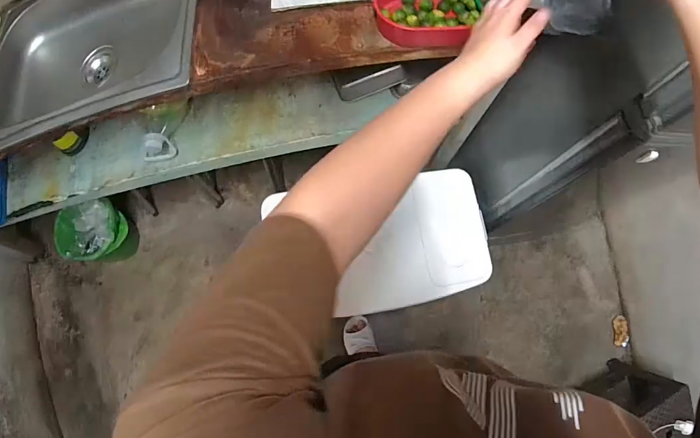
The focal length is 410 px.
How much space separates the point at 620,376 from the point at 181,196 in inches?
81.49

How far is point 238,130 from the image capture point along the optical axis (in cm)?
100.1

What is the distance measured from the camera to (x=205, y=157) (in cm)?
98.1

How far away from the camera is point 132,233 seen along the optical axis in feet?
5.106

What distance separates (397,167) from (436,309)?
3.837 feet

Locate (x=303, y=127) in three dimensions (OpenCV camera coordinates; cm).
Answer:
(-12.1, -22.2, 99.7)

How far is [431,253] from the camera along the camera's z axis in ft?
3.601

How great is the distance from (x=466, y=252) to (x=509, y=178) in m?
0.236

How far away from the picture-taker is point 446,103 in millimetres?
387

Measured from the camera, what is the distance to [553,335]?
4.867ft

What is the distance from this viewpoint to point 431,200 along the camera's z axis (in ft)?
3.688

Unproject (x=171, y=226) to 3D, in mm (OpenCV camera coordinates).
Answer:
(-752, 35, 1593)

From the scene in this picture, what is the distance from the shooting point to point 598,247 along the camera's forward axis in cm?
155.1

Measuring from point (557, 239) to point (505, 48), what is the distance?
1.392m

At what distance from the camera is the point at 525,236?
1.557 meters

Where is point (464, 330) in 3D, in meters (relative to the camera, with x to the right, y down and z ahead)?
(0.418, 0.424, 1.469)
